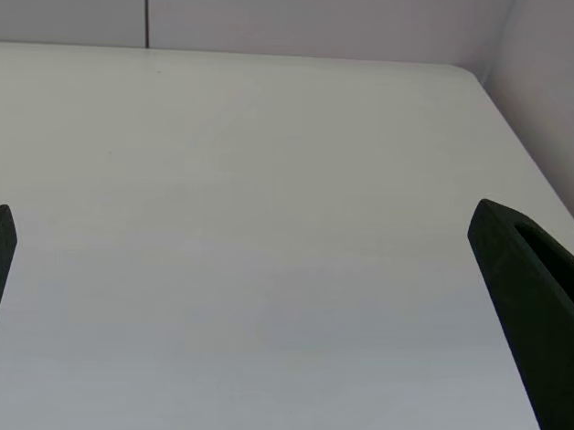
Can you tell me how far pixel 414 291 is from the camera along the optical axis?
0.405 metres

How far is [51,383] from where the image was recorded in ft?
0.990

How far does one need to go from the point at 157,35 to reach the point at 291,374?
0.447 metres

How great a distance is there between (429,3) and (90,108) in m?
0.365

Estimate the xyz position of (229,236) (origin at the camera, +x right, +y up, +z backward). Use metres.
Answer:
(-0.042, -0.016, -0.425)

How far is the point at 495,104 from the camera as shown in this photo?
677 mm

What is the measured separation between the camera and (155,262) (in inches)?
15.46

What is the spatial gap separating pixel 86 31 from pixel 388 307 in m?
0.456

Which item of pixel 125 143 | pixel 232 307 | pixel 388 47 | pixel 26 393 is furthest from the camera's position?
pixel 388 47

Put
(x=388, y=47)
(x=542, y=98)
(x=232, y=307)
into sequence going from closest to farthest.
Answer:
(x=232, y=307) < (x=542, y=98) < (x=388, y=47)

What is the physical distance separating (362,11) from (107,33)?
274 mm

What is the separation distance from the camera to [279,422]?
30.7 centimetres

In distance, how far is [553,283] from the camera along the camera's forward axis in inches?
4.07

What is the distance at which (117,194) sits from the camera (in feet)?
1.481

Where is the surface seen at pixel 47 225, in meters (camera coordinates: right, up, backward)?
(-0.175, -0.008, -0.409)

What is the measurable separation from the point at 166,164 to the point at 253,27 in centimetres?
23.2

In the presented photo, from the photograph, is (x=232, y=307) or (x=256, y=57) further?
(x=256, y=57)

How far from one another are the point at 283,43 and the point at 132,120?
0.207 metres

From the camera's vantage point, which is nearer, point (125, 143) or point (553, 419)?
point (553, 419)

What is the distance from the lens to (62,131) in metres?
0.519

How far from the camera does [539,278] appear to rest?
0.345 ft

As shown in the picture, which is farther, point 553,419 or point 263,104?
point 263,104

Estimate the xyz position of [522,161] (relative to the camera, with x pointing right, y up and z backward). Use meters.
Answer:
(0.204, 0.047, -0.567)
